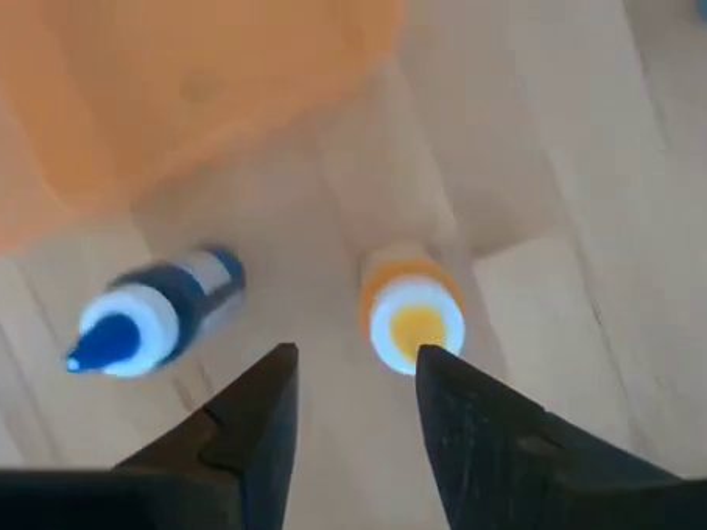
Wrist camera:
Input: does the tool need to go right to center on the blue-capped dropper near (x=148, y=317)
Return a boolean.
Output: False
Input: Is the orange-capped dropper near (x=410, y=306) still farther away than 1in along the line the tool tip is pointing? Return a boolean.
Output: True
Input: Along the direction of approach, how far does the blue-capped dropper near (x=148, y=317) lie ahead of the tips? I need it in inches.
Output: 2in
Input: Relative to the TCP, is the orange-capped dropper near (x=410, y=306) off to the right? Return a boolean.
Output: True
